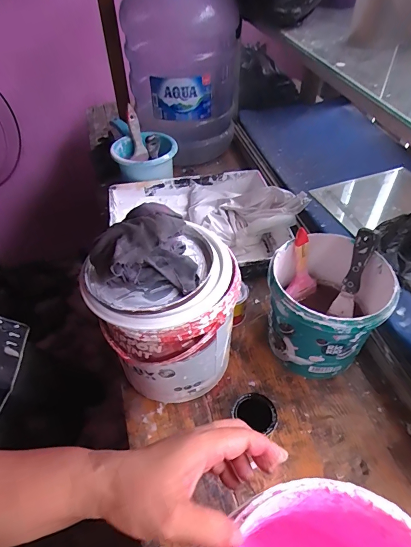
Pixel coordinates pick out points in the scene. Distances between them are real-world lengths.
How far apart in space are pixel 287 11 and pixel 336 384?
685 mm

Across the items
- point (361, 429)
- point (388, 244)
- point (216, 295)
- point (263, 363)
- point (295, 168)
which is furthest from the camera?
point (295, 168)

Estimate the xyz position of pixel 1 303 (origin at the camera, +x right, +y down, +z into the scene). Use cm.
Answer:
(-79.7, 11.8, 142.6)

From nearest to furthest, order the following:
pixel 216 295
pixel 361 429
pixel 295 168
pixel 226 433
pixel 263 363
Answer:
pixel 226 433 < pixel 216 295 < pixel 361 429 < pixel 263 363 < pixel 295 168

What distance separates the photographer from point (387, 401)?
53.1 centimetres

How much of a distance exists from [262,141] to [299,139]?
0.112 metres

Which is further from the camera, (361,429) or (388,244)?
(388,244)

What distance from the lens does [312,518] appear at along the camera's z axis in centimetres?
37.4

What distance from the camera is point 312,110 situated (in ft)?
3.667

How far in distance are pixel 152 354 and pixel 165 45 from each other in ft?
2.679

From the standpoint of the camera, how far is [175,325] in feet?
1.306

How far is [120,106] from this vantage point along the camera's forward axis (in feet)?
3.819

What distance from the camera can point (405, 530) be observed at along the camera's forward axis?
27.5 cm

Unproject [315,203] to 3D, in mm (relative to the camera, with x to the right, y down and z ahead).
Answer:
(228, -146, 759)

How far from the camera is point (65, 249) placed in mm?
1502

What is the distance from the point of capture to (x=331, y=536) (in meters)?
0.357

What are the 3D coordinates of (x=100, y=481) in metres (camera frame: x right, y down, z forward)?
(-0.073, 0.144, 0.253)

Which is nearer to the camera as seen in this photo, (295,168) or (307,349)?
(307,349)

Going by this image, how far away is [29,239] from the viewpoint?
1.420 meters

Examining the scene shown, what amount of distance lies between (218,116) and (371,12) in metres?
0.371

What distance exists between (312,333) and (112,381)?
96.4 cm

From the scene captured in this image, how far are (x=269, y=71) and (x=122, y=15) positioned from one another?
423 millimetres

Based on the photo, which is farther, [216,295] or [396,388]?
[396,388]
